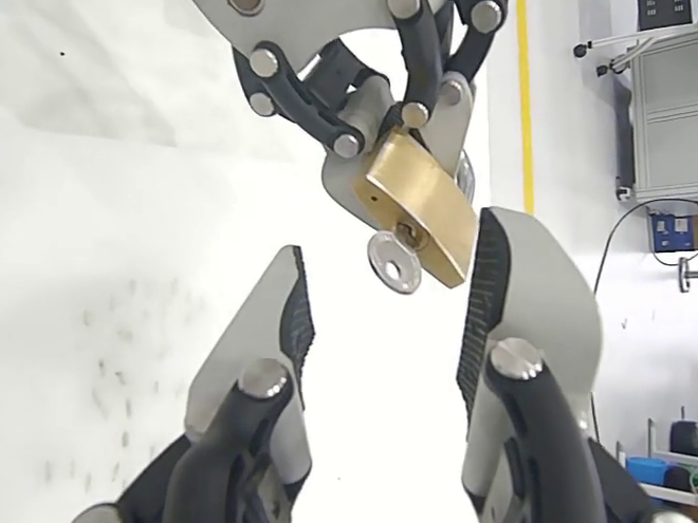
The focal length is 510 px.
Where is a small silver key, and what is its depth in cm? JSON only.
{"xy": [393, 266], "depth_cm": 14.8}
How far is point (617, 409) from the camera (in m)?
2.93
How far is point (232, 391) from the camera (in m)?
0.09
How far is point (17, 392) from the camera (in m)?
0.21
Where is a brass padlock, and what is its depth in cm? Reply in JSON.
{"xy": [422, 204], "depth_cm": 14.9}
